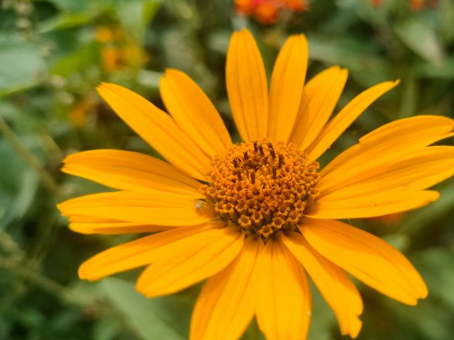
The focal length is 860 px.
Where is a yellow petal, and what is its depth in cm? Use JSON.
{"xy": [138, 208], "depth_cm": 13.1}
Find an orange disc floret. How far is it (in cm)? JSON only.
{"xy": [262, 187], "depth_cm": 14.2}
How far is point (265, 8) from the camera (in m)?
0.200
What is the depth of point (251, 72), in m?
0.147
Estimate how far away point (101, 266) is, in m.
0.124
